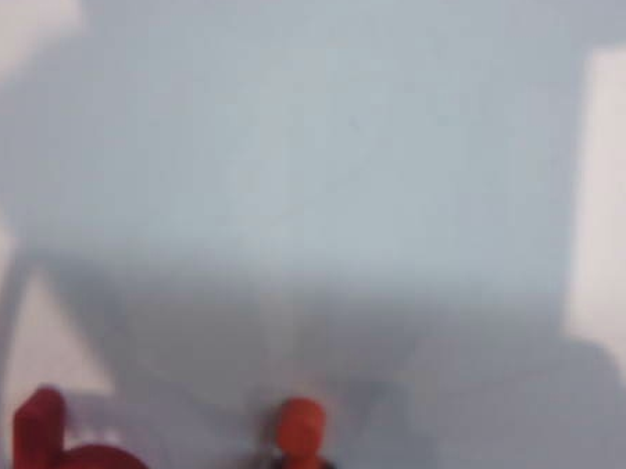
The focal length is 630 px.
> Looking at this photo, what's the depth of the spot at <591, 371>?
8.8 centimetres.
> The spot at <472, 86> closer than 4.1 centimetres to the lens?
No.
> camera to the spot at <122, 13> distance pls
8.5 centimetres.
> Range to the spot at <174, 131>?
8.8 centimetres.
